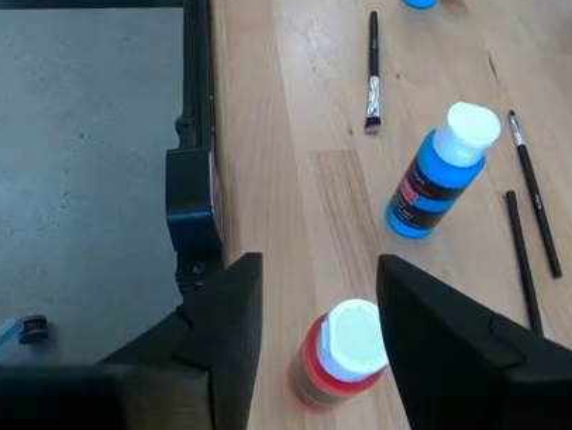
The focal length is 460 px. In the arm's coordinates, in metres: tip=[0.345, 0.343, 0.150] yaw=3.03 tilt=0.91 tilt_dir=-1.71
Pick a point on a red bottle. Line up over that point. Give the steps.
Red bottle: at (341, 354)
Where the gripper would land: (297, 365)
Offset right in the image ~ 0.013 m
Offset up in the image ~ -0.005 m (measured parallel to the ground, though from here the point appears above the landing spot)
Image right, in the arm's axes = (cos(yaw), sin(yaw)) = (cos(3.03), sin(3.03)) = (-0.994, 0.111)
Image up, in the arm's axes = (-sin(yaw), cos(yaw)) = (-0.111, -0.994)
Move = offset right * image right + offset up * image up = 0.013 * (-0.994, 0.111) + (-0.005) * (-0.111, -0.994) = (-0.012, 0.006) m
Target = tip + move = (0.345, 0.343) + (-0.012, 0.006) = (0.333, 0.349) m
Distance to move = sqrt((-0.012)**2 + 0.006**2) = 0.013 m
Already lined up (within 0.02 m)? 0.013 < 0.02, so yes
